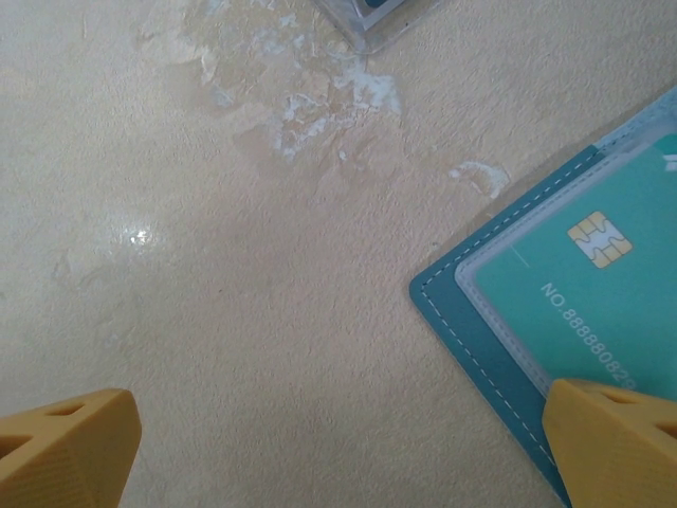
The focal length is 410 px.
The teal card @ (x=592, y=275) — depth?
3.7 inches
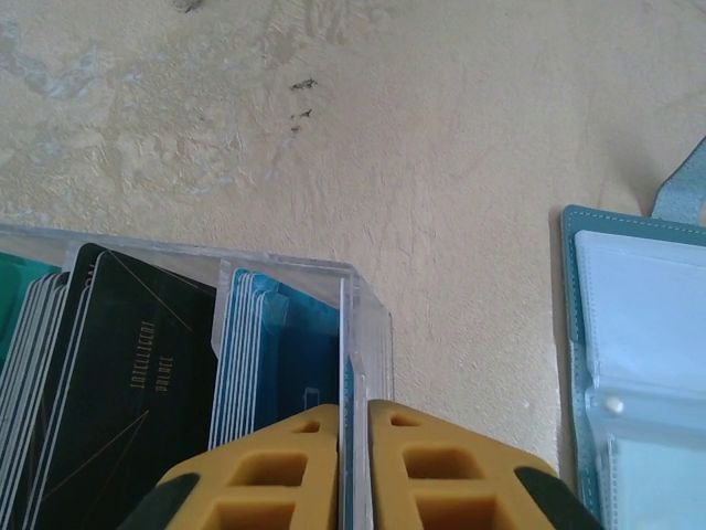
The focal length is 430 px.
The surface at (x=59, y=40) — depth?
7.4 inches
